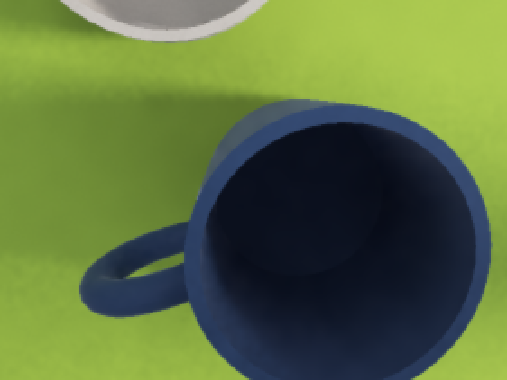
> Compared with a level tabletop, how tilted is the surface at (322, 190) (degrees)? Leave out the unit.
0
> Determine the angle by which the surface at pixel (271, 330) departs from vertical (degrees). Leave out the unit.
1
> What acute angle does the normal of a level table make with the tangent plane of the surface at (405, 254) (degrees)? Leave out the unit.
1
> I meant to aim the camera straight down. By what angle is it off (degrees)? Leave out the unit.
11
